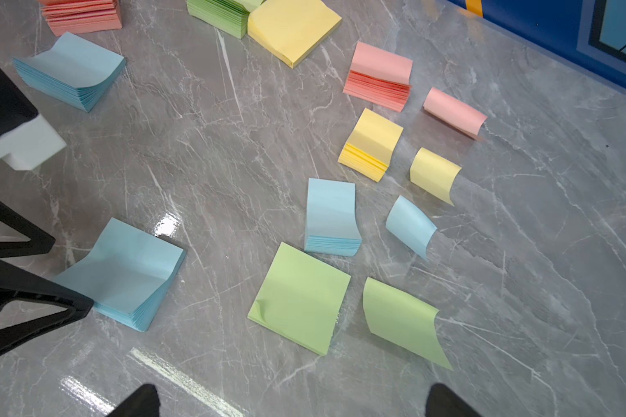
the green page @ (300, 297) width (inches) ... 3.0
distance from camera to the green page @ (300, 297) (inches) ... 10.3
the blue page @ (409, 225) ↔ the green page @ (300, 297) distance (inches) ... 5.6
